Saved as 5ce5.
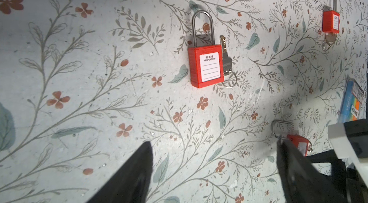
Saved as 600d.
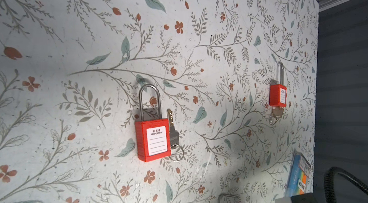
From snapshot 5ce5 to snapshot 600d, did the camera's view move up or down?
up

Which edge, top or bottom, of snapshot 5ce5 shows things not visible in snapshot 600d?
bottom

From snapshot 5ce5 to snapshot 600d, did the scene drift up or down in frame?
down

